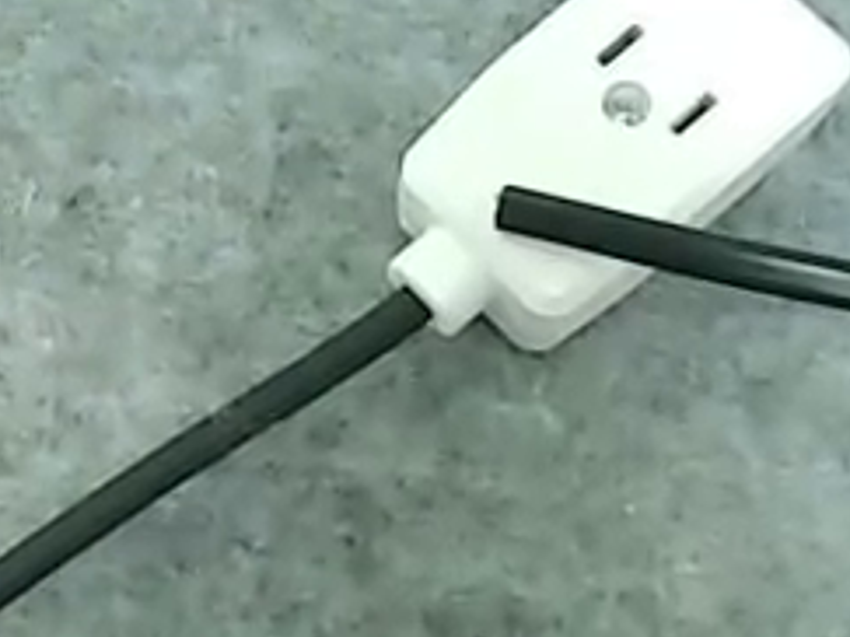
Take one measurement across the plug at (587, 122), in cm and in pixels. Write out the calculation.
Physical size ~ 2.8 cm
Edges: (519, 44), (673, 221)
Size in pixels = sqrt((673 - 519)**2 + (221 - 44)**2) = 235 px
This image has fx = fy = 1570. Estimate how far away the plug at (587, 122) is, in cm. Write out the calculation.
Depth = focal length * physical size / size in pixels = 1570 * 2.8 / 235 = 18.7 cm
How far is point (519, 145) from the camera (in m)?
0.184
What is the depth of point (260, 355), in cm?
19.4
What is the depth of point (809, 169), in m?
0.210
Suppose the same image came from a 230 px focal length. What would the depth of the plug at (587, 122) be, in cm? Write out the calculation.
Depth = focal length * physical size / size in pixels = 230 * 2.8 / 235 = 2.7 cm
